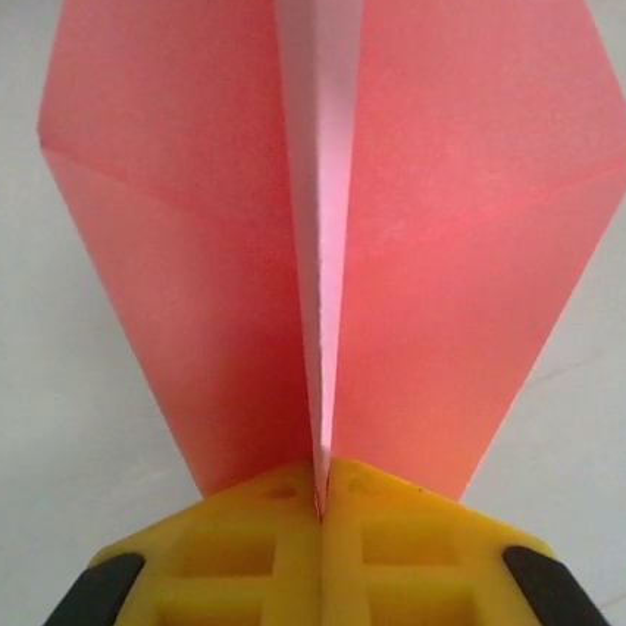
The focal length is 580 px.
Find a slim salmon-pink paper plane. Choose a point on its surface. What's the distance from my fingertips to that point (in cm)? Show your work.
Where the fingertips would meet: at (323, 489), depth ≈ 9.4 cm
Slim salmon-pink paper plane: at (344, 150), depth ≈ 11.0 cm
Forward = object depth − fingertip depth = 11.0 − 9.4 = 1.6 cm
Right of the fingertips ≈ 0.4 cm
Down from the fingertips ≈ -5.8 cm
Distance = √(forward² + right² + down²) = √(1.6² + 0.4² + (-5.8)²) = 6.0 cm
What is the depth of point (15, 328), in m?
0.111
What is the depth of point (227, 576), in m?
0.063
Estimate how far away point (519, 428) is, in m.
0.133
